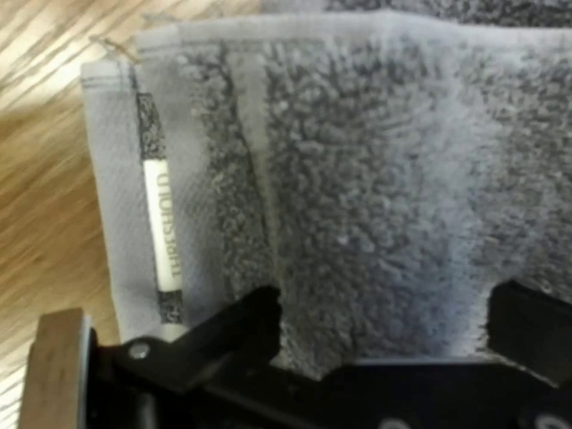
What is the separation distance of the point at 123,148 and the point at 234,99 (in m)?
0.039

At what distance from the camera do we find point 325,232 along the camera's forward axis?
12.5 cm

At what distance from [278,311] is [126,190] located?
0.206 feet

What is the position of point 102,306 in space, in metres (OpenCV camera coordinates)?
(-0.064, 0.032, 0.155)

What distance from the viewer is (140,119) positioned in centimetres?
13.3

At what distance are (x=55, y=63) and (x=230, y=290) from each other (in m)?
0.086

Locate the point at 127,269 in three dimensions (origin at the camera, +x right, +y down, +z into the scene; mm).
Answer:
(-52, 18, 145)

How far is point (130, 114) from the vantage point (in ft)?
0.436

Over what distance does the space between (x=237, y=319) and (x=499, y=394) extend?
0.193 ft

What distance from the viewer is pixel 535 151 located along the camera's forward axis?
4.94 inches

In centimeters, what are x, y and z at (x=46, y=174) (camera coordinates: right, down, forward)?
(-7.5, -1.3, 14.0)

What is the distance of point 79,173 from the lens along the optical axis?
14.0 cm

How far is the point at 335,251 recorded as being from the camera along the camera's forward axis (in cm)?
12.6

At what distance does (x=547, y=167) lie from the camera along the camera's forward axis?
127 mm

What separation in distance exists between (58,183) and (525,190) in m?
0.144

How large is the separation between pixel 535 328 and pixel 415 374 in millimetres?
43

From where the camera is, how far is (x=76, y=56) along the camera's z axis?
13.1 centimetres

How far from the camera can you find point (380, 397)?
7.5 centimetres
